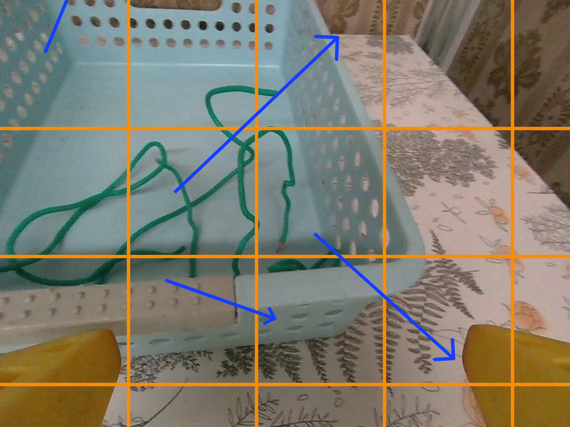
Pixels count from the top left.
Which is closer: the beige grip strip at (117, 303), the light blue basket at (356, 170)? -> Going with the beige grip strip.
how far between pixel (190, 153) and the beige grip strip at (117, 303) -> Close to 172 mm.
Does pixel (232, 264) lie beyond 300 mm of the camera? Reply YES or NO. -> NO.
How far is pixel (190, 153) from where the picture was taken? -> Its depth is about 252 mm.
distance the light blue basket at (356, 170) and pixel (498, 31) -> About 343 mm, straight-line.
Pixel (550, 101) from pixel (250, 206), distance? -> approx 308 mm
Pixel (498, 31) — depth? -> About 376 mm from the camera.
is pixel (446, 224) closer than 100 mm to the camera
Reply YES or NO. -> NO.
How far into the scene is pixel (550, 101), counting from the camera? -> The depth is 326 mm.
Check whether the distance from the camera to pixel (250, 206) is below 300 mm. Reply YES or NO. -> YES.
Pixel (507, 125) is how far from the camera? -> Approximately 374 mm.
